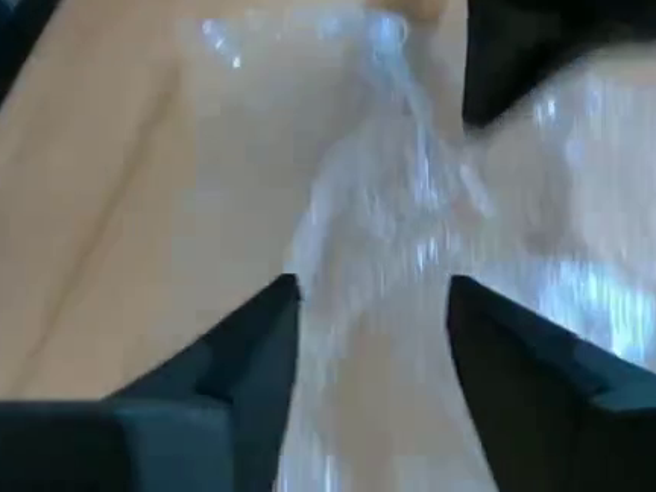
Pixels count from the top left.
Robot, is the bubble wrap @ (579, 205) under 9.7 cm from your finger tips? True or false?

False.

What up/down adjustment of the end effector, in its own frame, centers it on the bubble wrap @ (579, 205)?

2.2 cm down.

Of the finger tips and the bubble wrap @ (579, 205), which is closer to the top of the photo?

The bubble wrap @ (579, 205).

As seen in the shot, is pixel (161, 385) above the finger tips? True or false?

False.

